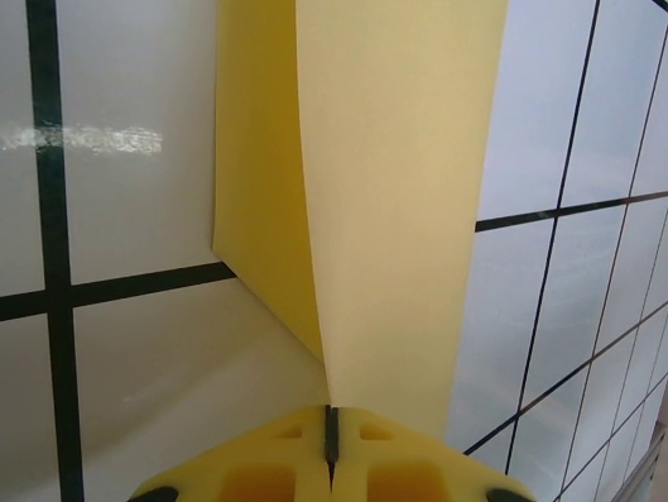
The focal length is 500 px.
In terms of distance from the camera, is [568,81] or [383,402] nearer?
[383,402]

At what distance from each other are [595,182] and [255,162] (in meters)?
0.204

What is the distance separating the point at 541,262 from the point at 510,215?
0.043 metres

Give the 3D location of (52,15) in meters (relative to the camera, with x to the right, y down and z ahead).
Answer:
(-0.041, -0.034, 0.071)

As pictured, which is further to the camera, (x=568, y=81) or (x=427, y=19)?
(x=568, y=81)

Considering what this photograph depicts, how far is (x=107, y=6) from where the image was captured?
7.6 centimetres

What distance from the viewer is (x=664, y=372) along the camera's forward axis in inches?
20.33

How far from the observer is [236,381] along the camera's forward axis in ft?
0.369

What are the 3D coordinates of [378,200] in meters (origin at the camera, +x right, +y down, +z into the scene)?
(0.011, -0.013, 0.130)

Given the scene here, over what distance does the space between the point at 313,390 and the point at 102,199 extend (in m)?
0.075

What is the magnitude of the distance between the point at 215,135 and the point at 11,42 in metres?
0.035

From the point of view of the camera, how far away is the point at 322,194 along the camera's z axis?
0.381 feet

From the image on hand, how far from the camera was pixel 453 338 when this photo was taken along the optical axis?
17.8cm

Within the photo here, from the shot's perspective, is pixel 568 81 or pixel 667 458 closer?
pixel 568 81

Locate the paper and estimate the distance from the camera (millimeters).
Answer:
(390, 172), 131 millimeters

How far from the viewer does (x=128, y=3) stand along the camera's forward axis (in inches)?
3.06

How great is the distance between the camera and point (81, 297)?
8.4 centimetres

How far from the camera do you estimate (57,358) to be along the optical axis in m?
0.083
